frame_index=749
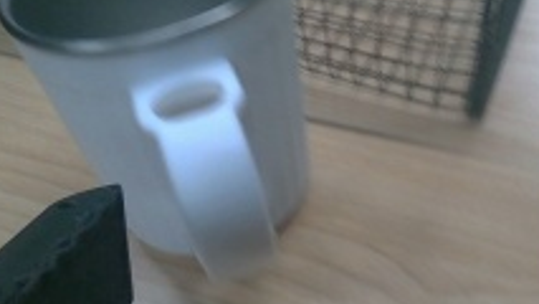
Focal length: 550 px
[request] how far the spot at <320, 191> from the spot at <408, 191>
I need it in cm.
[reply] approx 3.6 centimeters
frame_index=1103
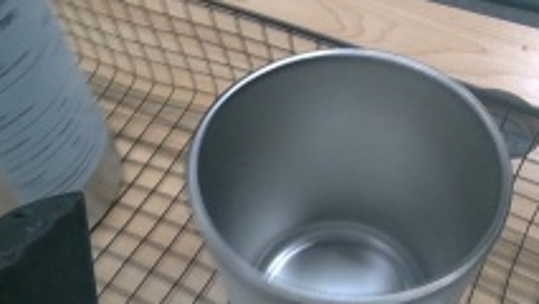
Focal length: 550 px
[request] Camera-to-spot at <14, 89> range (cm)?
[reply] The spot at <14, 89> sits about 19.6 centimeters away.
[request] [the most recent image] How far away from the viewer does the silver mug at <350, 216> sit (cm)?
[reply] 21.7 centimeters or so.
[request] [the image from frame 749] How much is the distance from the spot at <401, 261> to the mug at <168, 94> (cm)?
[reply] I'd say 10.8 centimeters.
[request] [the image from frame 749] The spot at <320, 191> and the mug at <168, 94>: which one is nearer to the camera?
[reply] It looks like the mug at <168, 94> is nearer.
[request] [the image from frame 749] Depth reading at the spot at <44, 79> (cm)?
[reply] 15.5 centimeters from the camera.
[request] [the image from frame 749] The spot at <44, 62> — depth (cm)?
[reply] Looks like 14.7 centimeters.
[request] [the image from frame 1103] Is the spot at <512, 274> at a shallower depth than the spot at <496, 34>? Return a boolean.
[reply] true
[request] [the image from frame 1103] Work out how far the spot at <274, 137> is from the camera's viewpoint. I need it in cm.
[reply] Around 19.0 centimeters.
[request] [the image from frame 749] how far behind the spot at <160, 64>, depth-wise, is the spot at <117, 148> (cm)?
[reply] My estimate is 2.3 centimeters.
